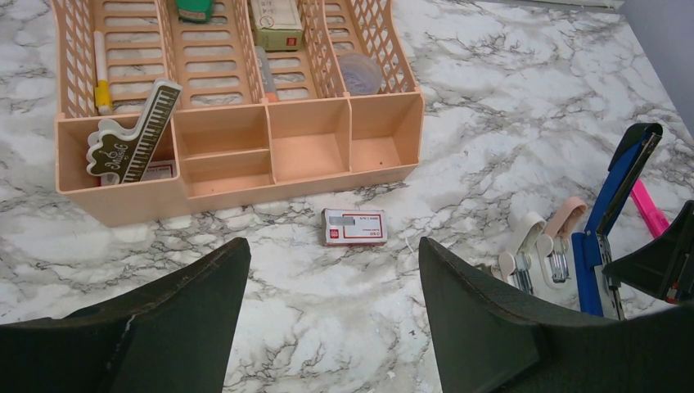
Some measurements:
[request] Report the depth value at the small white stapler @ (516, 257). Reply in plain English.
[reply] Estimated at 16.0 inches.
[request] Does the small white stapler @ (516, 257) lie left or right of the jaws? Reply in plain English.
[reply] Right.
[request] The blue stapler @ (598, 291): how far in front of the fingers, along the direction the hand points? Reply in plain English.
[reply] Around 4.2 inches forward.
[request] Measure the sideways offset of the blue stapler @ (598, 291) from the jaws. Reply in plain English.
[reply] 12.1 inches to the right.
